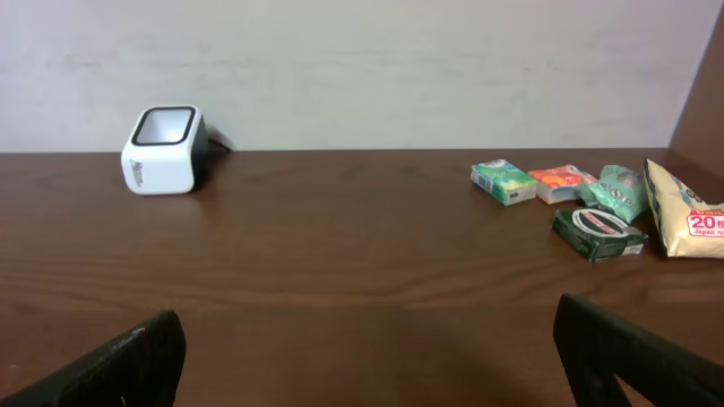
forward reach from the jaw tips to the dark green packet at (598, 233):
10 inches.
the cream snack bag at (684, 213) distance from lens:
15 inches.
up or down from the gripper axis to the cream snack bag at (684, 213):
Down.
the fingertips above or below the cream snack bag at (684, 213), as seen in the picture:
Below.
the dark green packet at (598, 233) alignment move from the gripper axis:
Right 10 inches, down 5 inches.
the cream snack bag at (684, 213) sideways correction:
Right 13 inches.
